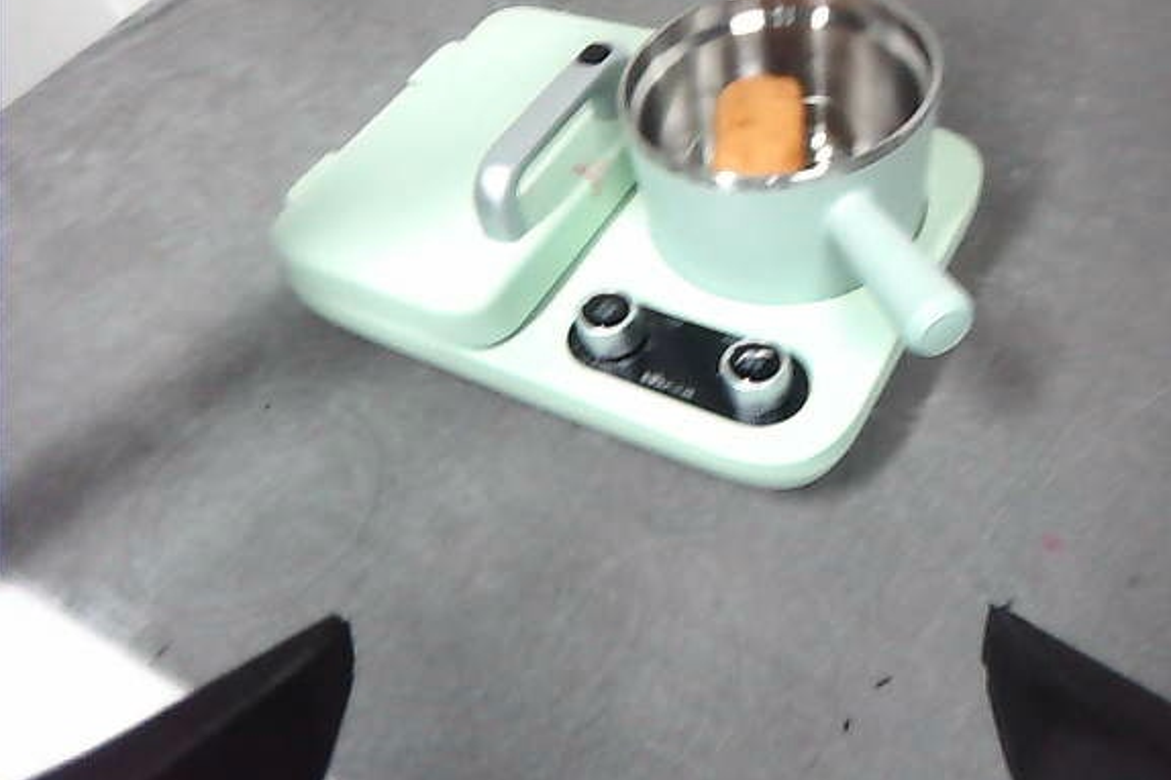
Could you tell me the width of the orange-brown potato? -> Approx. 44 mm.
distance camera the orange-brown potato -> Approx. 439 mm.
